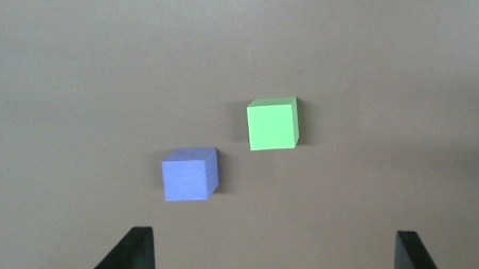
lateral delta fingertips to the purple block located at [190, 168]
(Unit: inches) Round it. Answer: Left by 6in.
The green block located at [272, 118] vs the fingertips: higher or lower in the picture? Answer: Higher.
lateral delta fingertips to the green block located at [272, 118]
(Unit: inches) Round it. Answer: Left by 1in.
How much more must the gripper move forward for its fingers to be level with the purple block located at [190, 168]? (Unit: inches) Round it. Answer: 16in.
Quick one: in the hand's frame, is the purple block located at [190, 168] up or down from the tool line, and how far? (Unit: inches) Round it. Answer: Down by 3in.
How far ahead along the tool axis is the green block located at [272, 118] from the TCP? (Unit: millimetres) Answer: 383mm.
